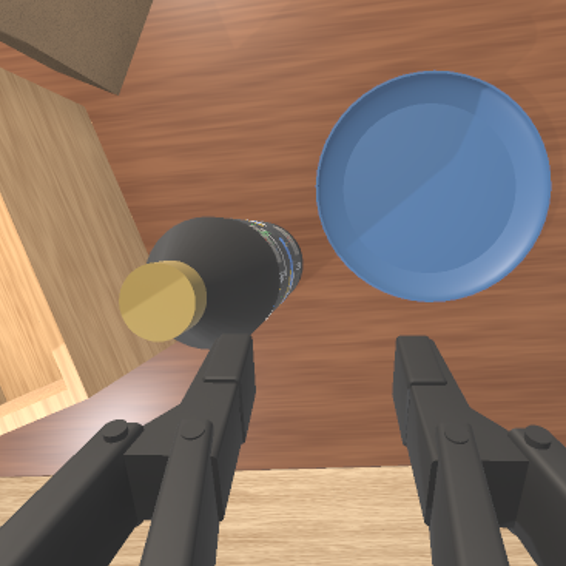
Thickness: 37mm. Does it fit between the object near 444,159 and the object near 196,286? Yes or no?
No
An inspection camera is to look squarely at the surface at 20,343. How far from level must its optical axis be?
90 deg
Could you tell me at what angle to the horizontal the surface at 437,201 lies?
0 deg
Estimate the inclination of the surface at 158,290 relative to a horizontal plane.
0 deg
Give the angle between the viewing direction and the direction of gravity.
11 deg
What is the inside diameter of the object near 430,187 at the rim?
171mm
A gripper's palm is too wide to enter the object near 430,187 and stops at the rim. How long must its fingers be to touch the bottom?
11mm
